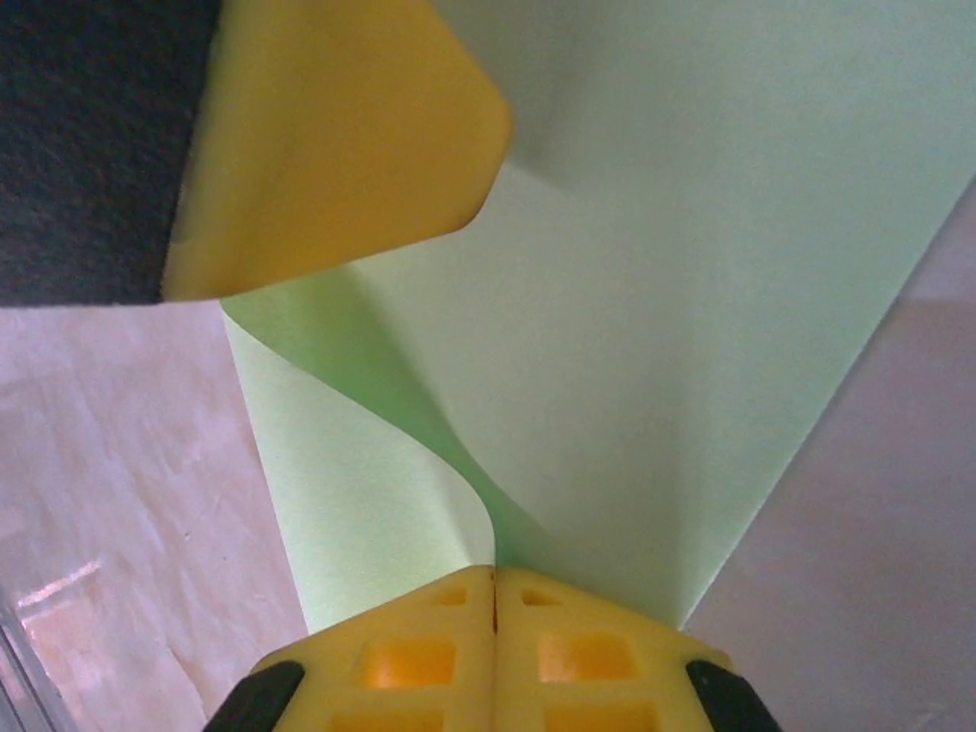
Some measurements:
- the green paper sheet @ (618, 354) along-axis offset from fingertips: 0.5 centimeters
- in-plane offset from the gripper axis to the green paper sheet @ (618, 354): Right: 1.7 centimeters / up: 3.9 centimeters
